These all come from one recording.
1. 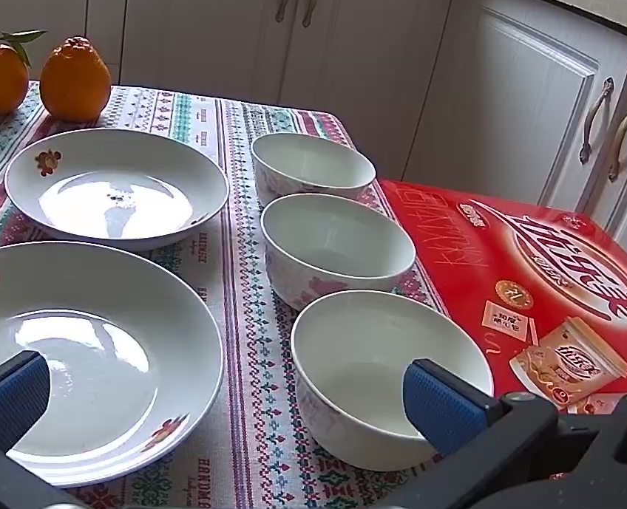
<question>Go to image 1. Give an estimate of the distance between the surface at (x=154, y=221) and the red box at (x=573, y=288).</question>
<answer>Around 41.2 centimetres.</answer>
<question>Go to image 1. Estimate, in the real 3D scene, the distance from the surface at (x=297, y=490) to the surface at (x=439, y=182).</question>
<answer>Around 111.7 centimetres.</answer>
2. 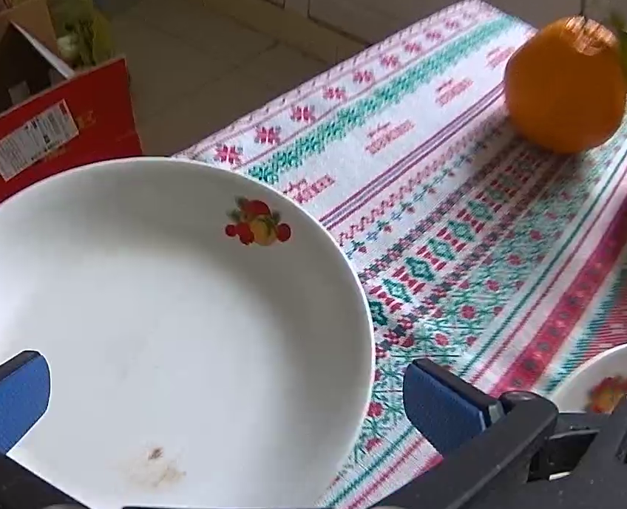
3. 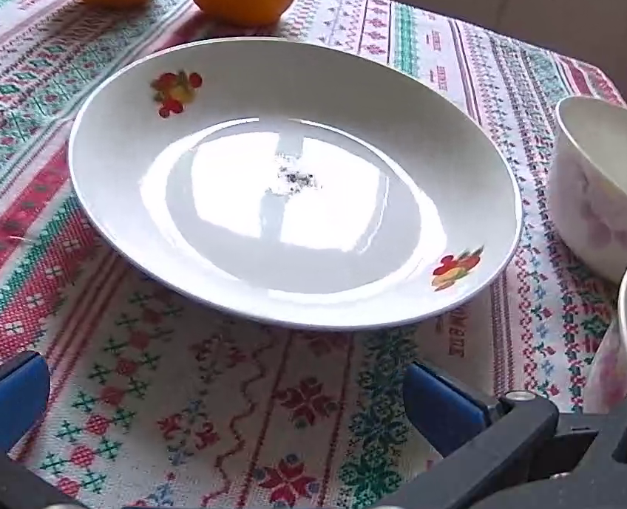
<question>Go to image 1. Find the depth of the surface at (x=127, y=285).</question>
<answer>Around 32.6 centimetres.</answer>
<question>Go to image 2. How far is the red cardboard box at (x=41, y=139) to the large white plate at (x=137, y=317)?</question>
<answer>Around 57.6 centimetres.</answer>
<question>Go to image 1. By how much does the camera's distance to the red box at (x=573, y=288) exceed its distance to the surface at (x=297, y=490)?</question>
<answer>Around 26.2 centimetres.</answer>
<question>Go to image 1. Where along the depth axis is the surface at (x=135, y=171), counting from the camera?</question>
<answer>Around 47.7 centimetres.</answer>
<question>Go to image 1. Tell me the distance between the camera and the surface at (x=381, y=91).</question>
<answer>Around 132.7 centimetres.</answer>
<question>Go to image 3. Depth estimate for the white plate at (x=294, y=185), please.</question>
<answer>Around 23.9 centimetres.</answer>
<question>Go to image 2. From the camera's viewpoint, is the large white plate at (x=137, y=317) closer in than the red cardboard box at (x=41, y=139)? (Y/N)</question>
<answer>Y.</answer>
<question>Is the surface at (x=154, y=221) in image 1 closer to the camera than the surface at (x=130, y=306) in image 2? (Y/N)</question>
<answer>N.</answer>
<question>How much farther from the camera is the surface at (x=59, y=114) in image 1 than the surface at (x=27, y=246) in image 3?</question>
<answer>34.7 centimetres.</answer>
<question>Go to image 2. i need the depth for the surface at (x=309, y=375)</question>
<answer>Around 20.9 centimetres.</answer>
